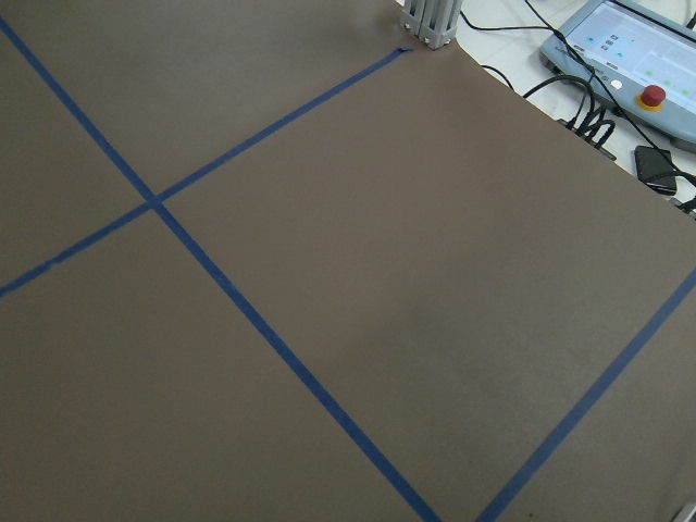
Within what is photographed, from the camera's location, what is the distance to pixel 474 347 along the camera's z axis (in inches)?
16.92

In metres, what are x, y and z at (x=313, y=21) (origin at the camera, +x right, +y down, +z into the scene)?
(-0.044, -0.297, 0.626)

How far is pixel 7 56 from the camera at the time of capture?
56.8 centimetres

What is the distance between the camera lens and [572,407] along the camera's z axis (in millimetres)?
409

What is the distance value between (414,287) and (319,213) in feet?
0.39

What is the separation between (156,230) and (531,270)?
35.2 cm

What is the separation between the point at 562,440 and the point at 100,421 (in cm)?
35.9

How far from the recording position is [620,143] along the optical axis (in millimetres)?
691

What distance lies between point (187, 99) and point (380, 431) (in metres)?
0.40

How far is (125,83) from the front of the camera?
55.8 cm

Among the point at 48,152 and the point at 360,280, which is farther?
the point at 48,152

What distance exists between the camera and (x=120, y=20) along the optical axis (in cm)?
60.8

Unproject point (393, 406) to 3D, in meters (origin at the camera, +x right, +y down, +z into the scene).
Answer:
(0.035, 0.117, 0.402)

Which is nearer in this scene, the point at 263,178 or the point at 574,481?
the point at 574,481

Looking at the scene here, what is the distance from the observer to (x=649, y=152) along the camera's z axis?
2.201ft

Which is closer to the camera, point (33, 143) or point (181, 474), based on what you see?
point (181, 474)

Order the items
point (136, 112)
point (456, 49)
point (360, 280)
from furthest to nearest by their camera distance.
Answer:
point (456, 49) > point (136, 112) > point (360, 280)

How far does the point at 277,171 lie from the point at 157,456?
0.922 ft

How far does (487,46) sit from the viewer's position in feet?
2.56

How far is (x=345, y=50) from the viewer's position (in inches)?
23.74

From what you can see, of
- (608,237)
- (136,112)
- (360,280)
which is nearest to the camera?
(360,280)

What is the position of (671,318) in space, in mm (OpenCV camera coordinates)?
(291, 53, 453)

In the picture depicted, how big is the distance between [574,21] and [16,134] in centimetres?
78.0
